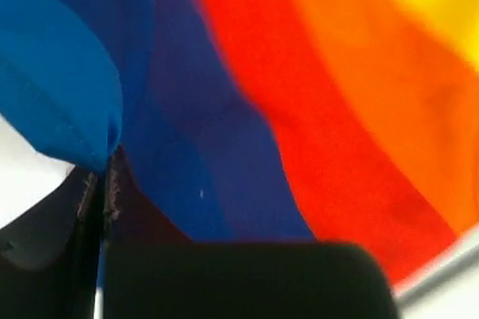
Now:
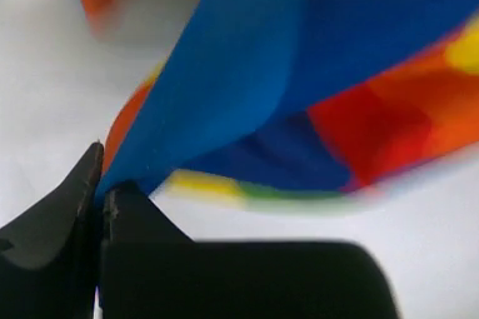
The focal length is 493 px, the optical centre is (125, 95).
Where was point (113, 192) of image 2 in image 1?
on the gripper
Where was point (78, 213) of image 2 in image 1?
on the gripper
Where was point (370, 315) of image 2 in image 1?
on the gripper
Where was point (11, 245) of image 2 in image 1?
on the gripper
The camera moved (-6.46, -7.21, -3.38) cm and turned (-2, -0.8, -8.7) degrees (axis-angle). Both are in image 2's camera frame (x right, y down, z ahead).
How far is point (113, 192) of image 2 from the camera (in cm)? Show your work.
Match in image 1: it moves with the camera, so can't triangulate
Depth ≈ 10.3 cm
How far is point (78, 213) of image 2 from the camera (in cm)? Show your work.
Match in image 1: it moves with the camera, so can't triangulate
Depth ≈ 9.1 cm
